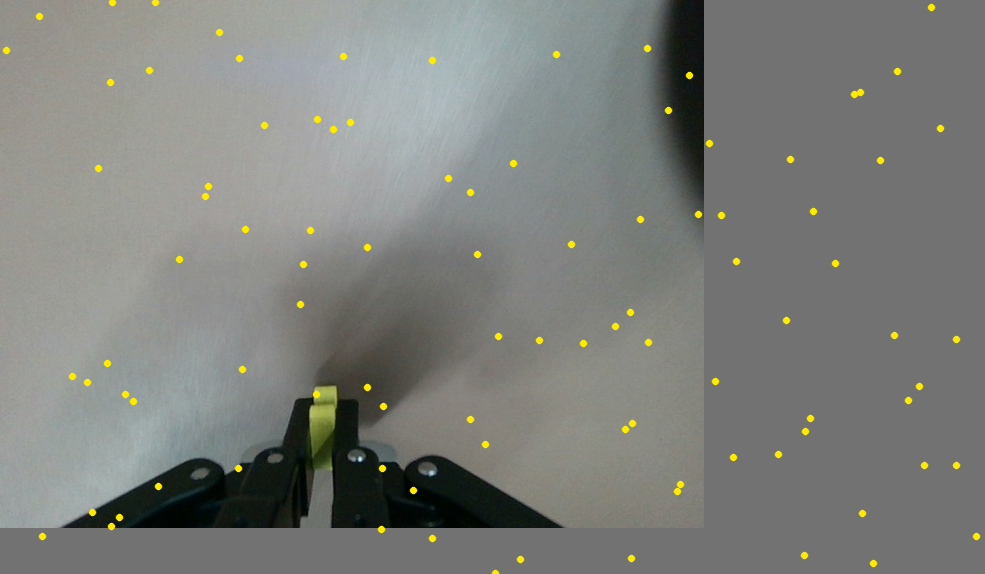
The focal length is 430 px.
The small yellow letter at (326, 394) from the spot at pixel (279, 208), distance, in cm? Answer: Best guess: 7.0 centimeters.
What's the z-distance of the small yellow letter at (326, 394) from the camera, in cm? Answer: The camera is 15.3 centimeters from the small yellow letter at (326, 394).
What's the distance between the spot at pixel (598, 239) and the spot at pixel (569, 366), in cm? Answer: It's about 5.0 centimeters.
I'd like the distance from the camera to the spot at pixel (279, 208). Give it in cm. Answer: About 16.0 centimeters from the camera.
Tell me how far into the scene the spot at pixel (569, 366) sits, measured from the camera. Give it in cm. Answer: The spot at pixel (569, 366) sits about 16.3 centimeters away.
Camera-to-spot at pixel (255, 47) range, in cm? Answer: About 15.4 centimeters from the camera.
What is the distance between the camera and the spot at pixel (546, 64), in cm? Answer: Close to 15.1 centimeters.
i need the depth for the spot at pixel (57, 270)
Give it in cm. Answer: The depth is 16.5 centimeters.
